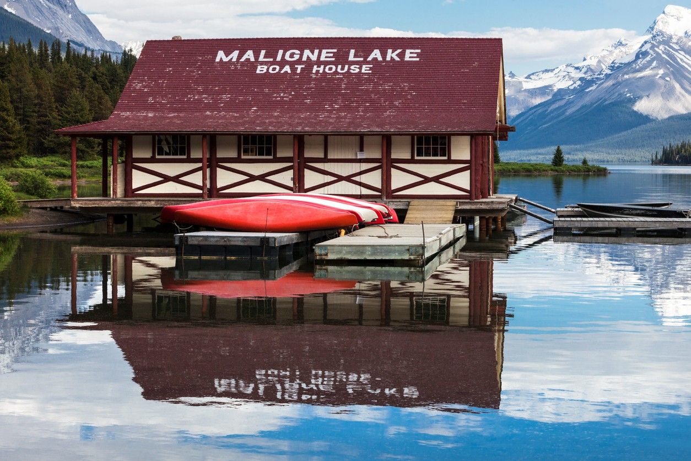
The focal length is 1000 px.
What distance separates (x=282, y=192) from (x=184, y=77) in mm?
5483

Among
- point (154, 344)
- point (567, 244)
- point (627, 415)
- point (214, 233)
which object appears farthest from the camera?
point (567, 244)

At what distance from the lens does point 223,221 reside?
2144 cm

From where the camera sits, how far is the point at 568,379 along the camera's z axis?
28.3 ft

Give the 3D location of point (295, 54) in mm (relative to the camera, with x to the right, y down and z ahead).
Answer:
(-1624, -5652, 32188)

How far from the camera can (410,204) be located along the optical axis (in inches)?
1096

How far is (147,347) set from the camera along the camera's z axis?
32.7 ft

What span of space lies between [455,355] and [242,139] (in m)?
20.8

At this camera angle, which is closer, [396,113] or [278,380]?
[278,380]

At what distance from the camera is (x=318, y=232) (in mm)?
23578

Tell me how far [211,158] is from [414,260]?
12.8 metres

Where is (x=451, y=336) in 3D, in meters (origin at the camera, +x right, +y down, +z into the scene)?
(1.11, 1.12, 10.55)

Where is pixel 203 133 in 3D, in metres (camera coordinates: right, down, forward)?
(-4.01, -2.72, 28.11)

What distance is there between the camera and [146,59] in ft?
106

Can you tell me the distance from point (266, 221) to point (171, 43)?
14.2 m

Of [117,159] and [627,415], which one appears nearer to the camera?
[627,415]

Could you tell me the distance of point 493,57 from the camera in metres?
31.3

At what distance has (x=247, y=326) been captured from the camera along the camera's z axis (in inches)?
440

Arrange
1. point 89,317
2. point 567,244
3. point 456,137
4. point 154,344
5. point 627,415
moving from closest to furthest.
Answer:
1. point 627,415
2. point 154,344
3. point 89,317
4. point 567,244
5. point 456,137

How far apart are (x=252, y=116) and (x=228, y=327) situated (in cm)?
1880

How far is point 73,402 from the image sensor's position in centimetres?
788

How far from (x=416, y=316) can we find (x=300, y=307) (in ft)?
5.26

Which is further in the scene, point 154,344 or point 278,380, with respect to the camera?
point 154,344
